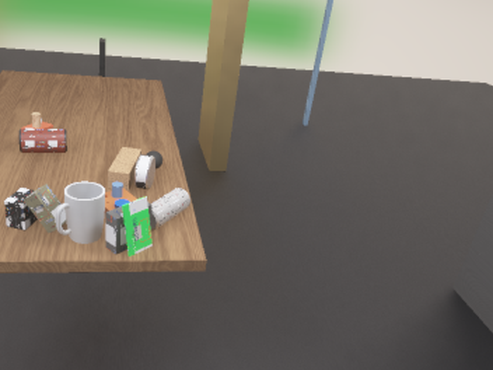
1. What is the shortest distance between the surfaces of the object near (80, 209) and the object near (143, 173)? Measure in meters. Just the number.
0.18
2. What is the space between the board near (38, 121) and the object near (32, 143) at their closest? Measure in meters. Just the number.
0.09
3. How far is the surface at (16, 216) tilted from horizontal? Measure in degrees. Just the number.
90
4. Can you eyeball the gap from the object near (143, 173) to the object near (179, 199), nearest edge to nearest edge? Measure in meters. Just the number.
0.07
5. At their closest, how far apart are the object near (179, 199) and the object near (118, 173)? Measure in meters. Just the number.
0.12
